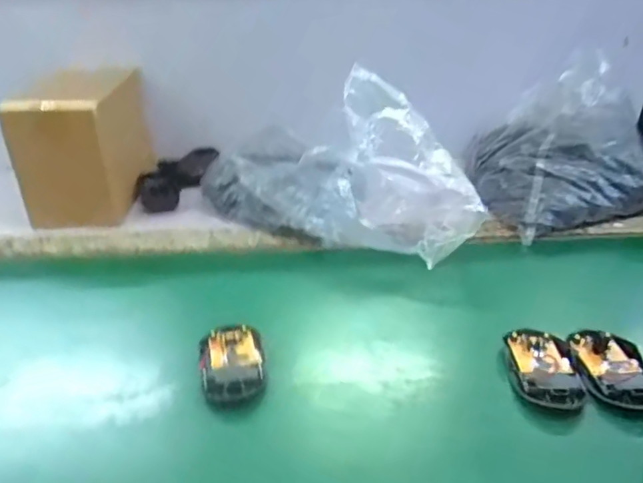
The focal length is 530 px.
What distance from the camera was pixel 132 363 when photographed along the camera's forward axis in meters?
0.543

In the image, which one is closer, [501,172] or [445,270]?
[445,270]

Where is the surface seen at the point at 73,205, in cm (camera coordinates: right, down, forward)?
(-33.3, -4.8, 70.6)

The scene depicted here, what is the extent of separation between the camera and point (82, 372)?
1.721 feet

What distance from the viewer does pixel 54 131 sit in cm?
64.5

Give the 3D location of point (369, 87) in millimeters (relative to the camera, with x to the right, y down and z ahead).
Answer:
(56, -180, 616)

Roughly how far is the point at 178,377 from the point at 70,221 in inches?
11.96

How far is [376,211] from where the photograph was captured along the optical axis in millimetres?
751

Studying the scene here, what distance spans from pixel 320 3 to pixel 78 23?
1.803 feet

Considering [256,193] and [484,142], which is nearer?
[256,193]

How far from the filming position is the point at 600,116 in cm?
70.1

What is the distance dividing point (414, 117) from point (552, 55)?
0.346 metres

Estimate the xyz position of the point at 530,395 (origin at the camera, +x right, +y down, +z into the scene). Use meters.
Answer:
(0.176, 0.129, 0.443)

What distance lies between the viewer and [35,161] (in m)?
0.663

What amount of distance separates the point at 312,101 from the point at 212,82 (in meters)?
0.227

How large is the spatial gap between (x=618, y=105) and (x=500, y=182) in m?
0.245

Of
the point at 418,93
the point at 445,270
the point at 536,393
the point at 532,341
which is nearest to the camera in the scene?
the point at 536,393

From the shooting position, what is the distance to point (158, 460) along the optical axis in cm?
52.4

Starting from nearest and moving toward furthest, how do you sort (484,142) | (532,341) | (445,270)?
(532,341) → (445,270) → (484,142)

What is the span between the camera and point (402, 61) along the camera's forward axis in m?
1.019

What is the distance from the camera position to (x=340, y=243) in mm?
636

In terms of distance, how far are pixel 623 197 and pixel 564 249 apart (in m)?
0.138

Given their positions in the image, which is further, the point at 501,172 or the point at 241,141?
the point at 241,141
